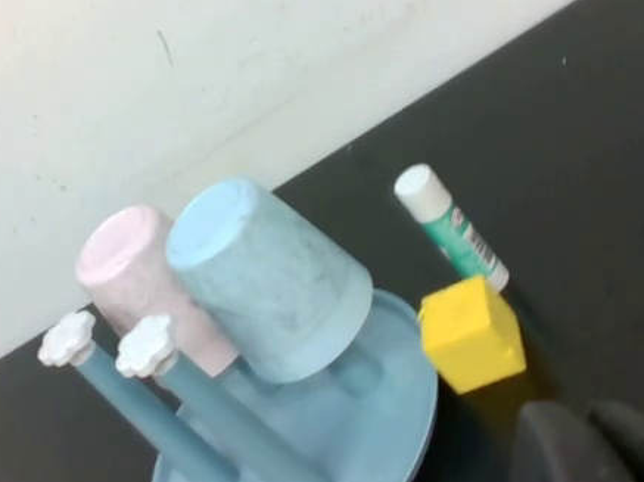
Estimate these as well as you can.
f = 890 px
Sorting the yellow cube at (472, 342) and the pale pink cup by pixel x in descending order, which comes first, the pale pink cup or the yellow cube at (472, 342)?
the yellow cube
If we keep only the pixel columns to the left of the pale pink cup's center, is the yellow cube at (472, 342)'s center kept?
no
